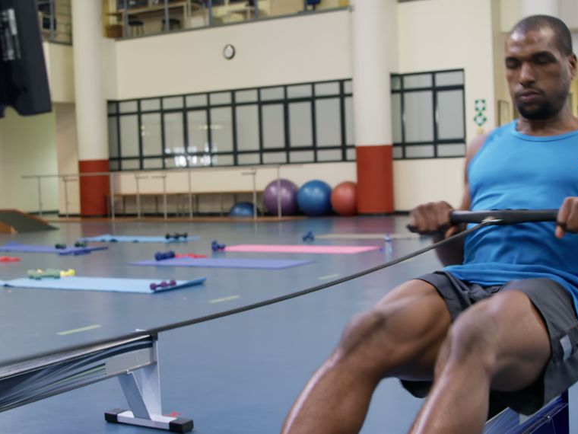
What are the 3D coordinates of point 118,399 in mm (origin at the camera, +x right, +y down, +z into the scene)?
(-559, 597, 2829)

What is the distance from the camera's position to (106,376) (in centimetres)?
218

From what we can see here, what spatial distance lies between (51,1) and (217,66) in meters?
3.66

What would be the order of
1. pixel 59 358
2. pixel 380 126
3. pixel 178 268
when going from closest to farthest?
pixel 59 358, pixel 178 268, pixel 380 126

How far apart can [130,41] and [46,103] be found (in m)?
15.7

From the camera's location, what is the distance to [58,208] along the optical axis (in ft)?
62.9

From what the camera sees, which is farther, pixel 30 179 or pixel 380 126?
pixel 30 179

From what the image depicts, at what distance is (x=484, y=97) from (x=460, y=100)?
0.42 metres

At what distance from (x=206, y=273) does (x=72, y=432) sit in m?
3.94

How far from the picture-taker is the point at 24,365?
198 cm

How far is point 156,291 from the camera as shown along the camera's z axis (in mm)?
5317

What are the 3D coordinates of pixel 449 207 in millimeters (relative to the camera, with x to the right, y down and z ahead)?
(358, -21, 1899)

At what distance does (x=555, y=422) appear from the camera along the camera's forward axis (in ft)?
6.35

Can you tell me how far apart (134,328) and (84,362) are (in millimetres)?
1977

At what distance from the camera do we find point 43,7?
1742 cm

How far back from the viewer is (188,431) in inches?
95.1

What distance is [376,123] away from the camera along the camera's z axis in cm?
1388

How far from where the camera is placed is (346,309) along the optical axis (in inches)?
173

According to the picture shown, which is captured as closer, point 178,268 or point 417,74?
point 178,268

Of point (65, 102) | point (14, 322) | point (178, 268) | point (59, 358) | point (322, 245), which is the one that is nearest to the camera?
point (59, 358)

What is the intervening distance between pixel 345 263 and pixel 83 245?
3535 millimetres

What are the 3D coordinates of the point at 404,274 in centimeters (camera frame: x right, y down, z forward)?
(78, 39, 578)
